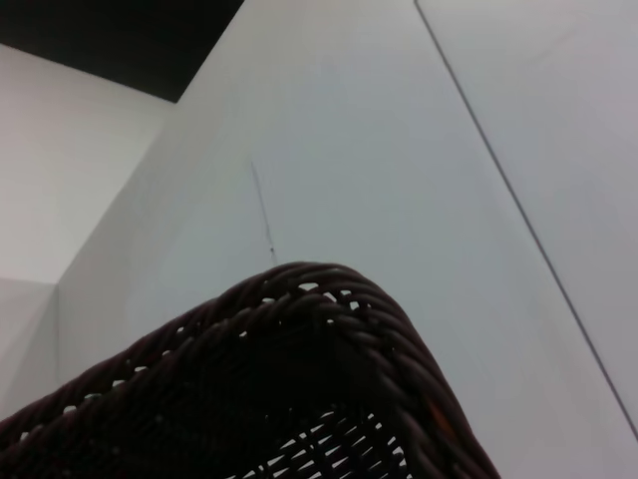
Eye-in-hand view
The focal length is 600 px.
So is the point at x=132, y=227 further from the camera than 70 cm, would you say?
yes
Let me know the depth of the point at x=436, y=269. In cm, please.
Maybe 64.0 cm.
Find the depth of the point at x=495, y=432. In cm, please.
Looks like 55.4 cm.
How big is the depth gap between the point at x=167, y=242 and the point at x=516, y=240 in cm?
It's 55.6 cm farther away.
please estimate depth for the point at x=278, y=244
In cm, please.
About 86.1 cm from the camera.
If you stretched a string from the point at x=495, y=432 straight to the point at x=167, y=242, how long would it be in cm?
Approximately 75.1 cm.
